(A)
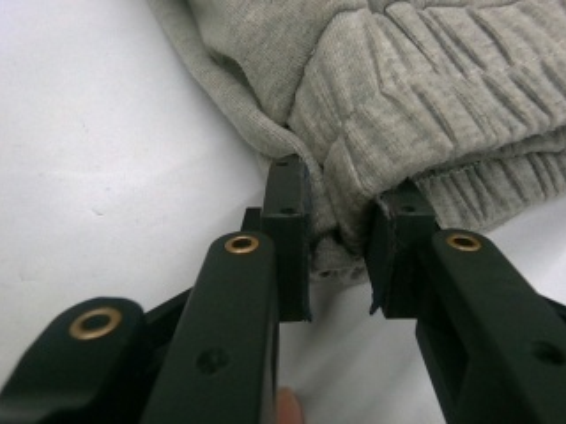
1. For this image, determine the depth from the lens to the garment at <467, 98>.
0.08 m.
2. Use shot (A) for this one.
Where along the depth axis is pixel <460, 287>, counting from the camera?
0.06 m.
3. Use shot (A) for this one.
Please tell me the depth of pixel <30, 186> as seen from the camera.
0.12 m.
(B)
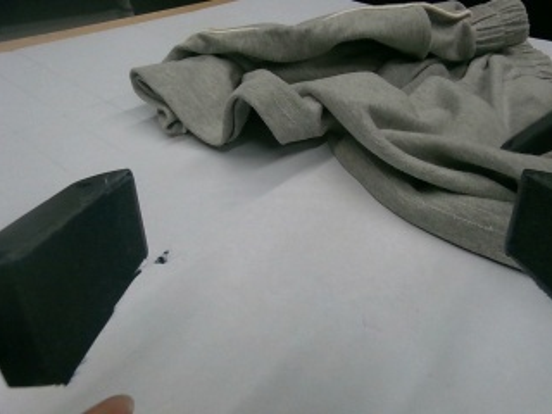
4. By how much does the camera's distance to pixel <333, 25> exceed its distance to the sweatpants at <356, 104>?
0.06 m.
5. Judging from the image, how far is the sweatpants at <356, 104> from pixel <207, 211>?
0.09 m.
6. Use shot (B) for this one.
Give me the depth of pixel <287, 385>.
0.12 m.
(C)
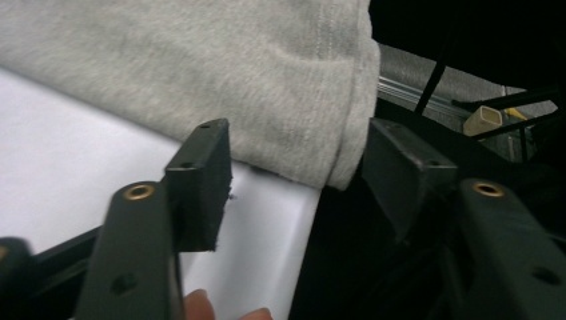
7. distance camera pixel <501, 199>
0.07 m.
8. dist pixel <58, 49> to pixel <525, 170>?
0.36 m.
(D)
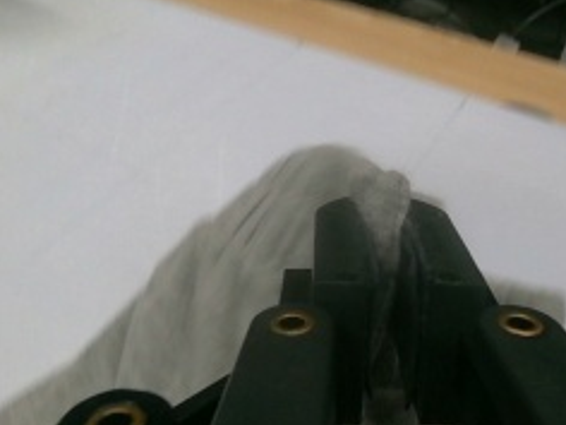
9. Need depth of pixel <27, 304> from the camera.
0.22 m.
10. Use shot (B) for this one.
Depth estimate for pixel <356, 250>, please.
0.17 m.
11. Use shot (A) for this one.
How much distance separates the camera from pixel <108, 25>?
0.15 m.
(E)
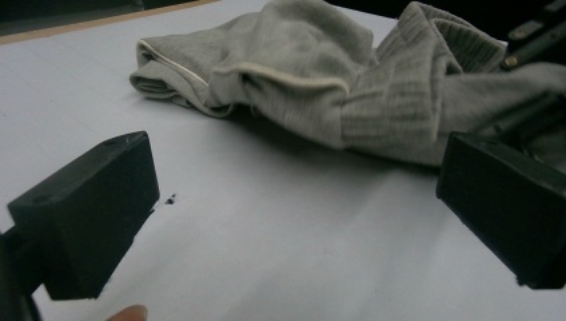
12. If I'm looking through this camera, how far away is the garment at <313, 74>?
0.16 m.
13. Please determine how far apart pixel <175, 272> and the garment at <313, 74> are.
0.12 m.
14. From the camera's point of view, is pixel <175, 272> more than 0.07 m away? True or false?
True.
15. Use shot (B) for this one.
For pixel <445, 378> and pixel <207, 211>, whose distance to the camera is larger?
Pixel <207, 211>.
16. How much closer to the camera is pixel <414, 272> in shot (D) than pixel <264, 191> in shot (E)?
0.08 m.
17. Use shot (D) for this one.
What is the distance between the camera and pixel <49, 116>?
0.31 m.
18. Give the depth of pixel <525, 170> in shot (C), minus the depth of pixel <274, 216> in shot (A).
0.19 m.
